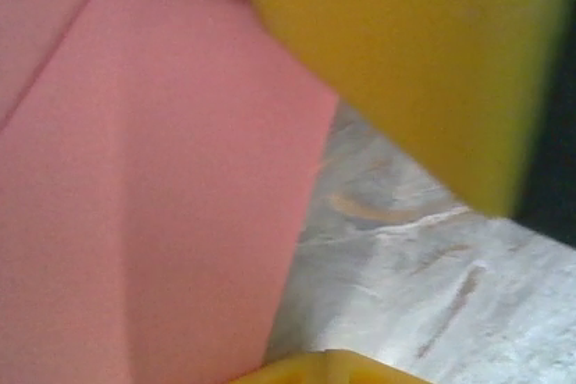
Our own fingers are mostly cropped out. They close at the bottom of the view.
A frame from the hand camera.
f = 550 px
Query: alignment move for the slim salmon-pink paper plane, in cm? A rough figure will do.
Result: Left 3 centimetres, up 5 centimetres.
